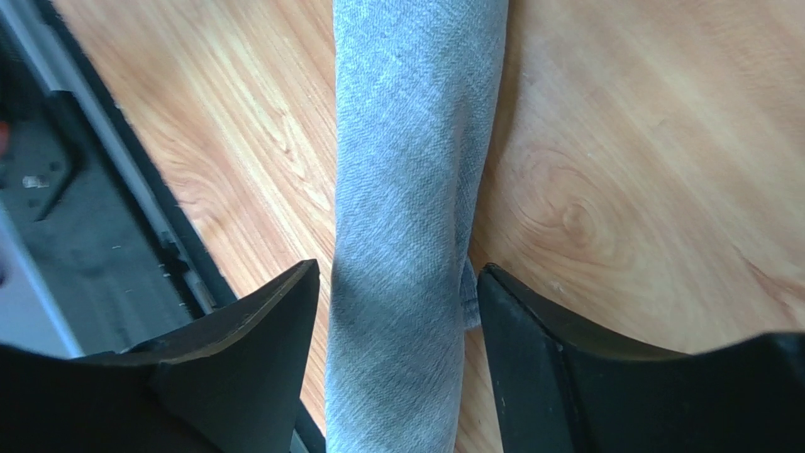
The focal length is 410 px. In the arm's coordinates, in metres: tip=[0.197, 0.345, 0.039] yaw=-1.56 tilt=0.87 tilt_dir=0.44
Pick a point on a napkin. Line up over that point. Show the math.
Napkin: pixel (411, 189)
Going straight down, the gripper lands at: (395, 271)
Error right in the picture ≈ 0.011 m
Error up in the picture ≈ 0.030 m
Picture right, in the arm's axes = (cos(yaw), sin(yaw)) = (cos(-1.56), sin(-1.56)) = (0.011, -1.000)
Picture up, in the arm's axes = (-sin(yaw), cos(yaw)) = (1.000, 0.011)
Move = error right * picture right + error up * picture up = 0.011 * (0.011, -1.000) + 0.030 * (1.000, 0.011) = (0.030, -0.011) m
New position = tip + move = (0.197, 0.345) + (0.030, -0.011) = (0.227, 0.334) m
Length of the move = sqrt(0.030^2 + (-0.011)^2) = 0.032 m
Lined up already (within 0.02 m)? 0.032 >= 0.02, so no
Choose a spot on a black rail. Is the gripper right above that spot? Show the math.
Black rail: pixel (126, 124)
Going straight down, the gripper lands at: (395, 271)
Error right in the picture ≈ -0.198 m
Error up in the picture ≈ 0.068 m
Picture right, in the arm's axes = (cos(yaw), sin(yaw)) = (cos(-1.56), sin(-1.56)) = (0.011, -1.000)
Picture up, in the arm's axes = (-sin(yaw), cos(yaw)) = (1.000, 0.011)
Move = error right * picture right + error up * picture up = -0.198 * (0.011, -1.000) + 0.068 * (1.000, 0.011) = (0.066, 0.199) m
New position = tip + move = (0.197, 0.345) + (0.066, 0.199) = (0.263, 0.544) m
Length of the move = sqrt(0.066^2 + 0.199^2) = 0.210 m
Lined up (within 0.02 m)? 0.210 >= 0.02, so no
